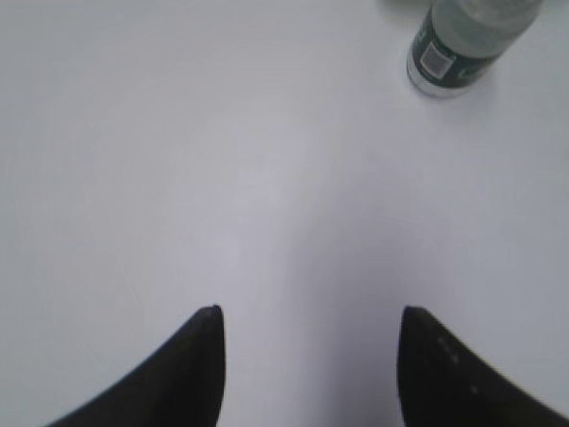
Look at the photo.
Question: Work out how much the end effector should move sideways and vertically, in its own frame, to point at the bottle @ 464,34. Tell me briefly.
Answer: The gripper should go 93 mm right and 74 mm up.

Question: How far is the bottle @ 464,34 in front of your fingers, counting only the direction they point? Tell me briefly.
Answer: 204 mm.

